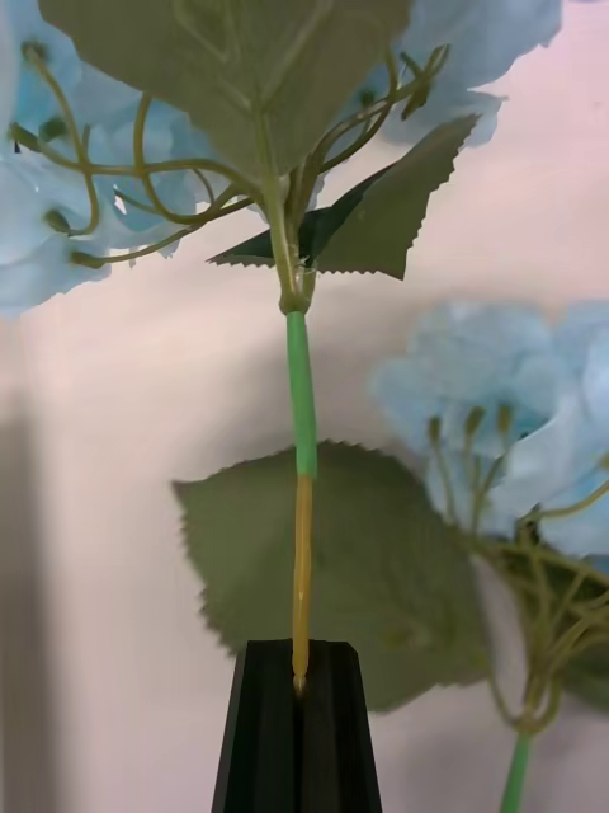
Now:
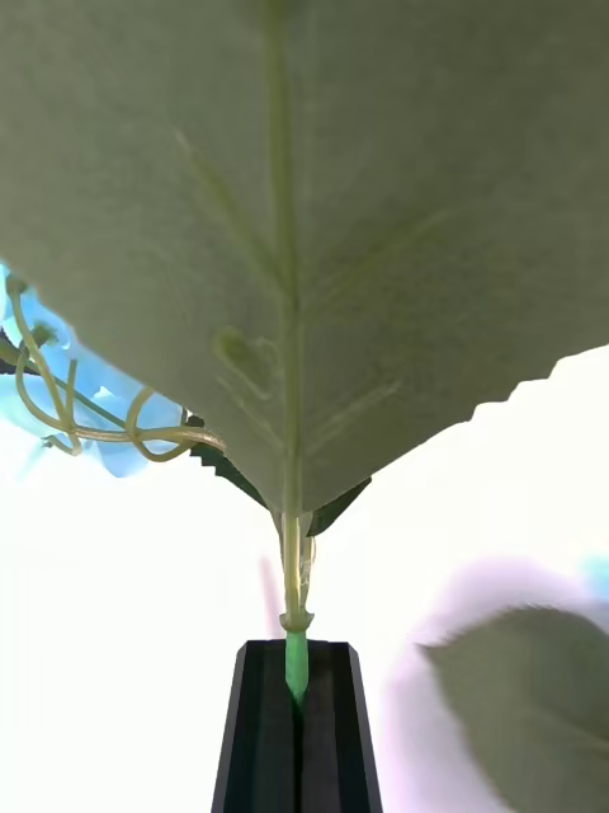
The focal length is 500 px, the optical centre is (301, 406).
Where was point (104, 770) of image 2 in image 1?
out of view
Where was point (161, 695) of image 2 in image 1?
out of view
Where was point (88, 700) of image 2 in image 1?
out of view
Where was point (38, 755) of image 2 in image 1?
out of view
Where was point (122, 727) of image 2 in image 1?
out of view
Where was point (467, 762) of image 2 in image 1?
[224, 657]
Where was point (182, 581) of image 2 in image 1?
out of view
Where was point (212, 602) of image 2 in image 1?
out of view
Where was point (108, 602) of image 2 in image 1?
out of view
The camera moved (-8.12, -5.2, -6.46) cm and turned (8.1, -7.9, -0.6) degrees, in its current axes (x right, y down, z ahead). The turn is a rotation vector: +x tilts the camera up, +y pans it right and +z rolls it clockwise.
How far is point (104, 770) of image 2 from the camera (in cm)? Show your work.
Same point in image 1: out of view, so can't triangulate
Depth ≈ 25.8 cm
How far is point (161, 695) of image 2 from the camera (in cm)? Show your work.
Same point in image 1: out of view, so can't triangulate
Depth ≈ 27.1 cm
